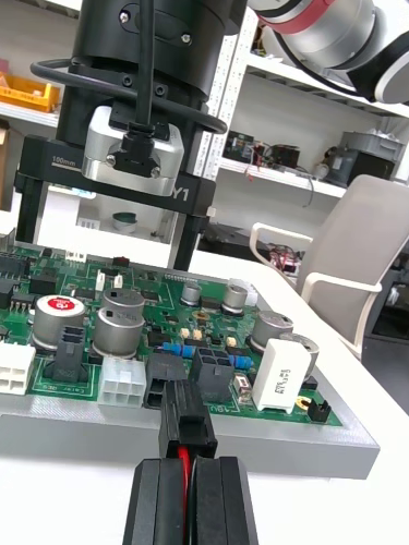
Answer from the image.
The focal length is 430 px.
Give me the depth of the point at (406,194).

1.30m.

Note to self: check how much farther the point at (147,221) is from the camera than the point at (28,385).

2.68m.

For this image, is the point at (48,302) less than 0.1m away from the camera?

No.

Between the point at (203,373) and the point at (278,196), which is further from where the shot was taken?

The point at (278,196).

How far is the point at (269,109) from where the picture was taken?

2.75m.

